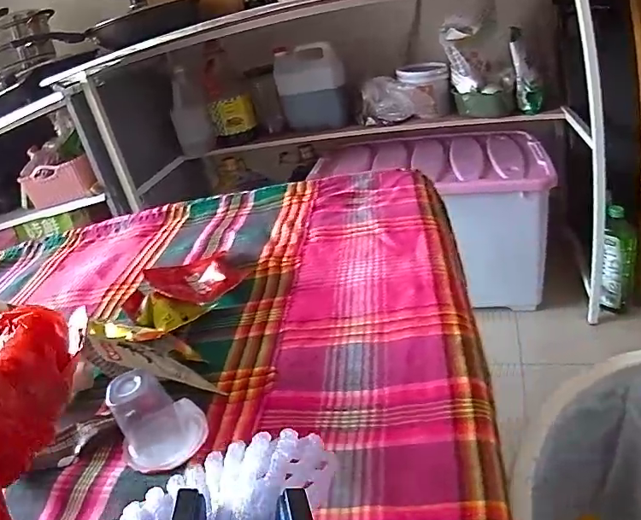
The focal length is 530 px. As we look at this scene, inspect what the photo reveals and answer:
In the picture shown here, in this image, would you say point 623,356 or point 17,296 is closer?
point 623,356

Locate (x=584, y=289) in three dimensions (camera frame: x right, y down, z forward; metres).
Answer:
(0.636, 0.038, 1.157)

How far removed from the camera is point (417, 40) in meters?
1.276

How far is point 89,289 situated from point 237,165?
3.347 feet

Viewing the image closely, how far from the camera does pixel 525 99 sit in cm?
112.5

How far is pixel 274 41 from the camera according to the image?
1292mm

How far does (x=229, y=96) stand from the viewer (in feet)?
4.216

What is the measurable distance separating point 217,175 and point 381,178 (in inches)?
40.11

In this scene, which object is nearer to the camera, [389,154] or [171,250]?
[171,250]

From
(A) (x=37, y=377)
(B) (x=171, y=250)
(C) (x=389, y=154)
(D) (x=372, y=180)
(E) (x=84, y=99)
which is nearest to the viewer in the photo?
(A) (x=37, y=377)

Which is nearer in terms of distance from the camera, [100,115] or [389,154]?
[100,115]

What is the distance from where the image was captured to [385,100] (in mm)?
1197

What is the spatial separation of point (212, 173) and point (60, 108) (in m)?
0.479

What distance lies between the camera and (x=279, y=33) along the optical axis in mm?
1283

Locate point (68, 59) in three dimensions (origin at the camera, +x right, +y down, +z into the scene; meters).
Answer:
(-0.608, -0.550, 1.179)

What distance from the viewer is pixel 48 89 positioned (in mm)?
1088

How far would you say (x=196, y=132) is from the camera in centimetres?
133.6

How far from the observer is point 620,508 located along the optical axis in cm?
32.2

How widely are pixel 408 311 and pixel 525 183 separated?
0.759 m

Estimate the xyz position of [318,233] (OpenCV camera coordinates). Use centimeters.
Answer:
(-0.1, -2.2, 43.7)

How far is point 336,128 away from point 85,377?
1068 millimetres

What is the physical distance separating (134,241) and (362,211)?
0.243m

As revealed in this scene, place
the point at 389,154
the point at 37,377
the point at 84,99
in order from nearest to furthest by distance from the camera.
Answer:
the point at 37,377, the point at 84,99, the point at 389,154
